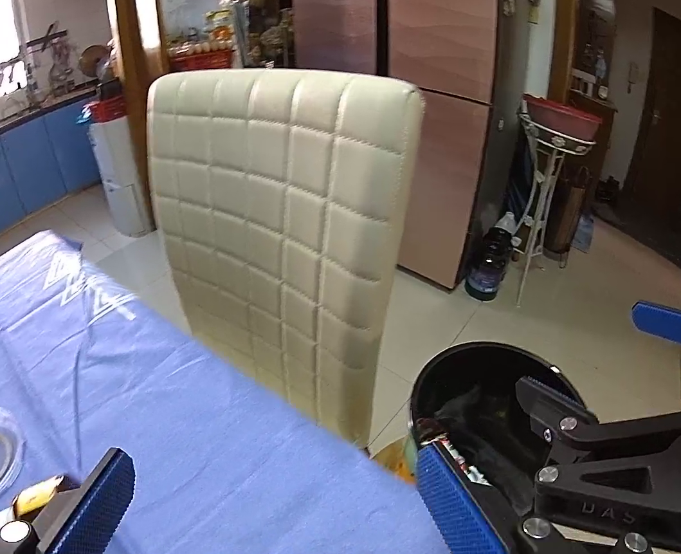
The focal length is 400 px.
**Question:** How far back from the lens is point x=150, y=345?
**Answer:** 319 millimetres or so.

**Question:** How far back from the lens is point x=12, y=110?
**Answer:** 2158 millimetres or so.

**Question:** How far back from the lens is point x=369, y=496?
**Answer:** 225 millimetres or so.

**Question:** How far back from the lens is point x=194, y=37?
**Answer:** 1723 millimetres or so.

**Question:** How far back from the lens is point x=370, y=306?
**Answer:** 414 millimetres or so.

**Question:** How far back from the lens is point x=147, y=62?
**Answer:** 1483 millimetres or so.

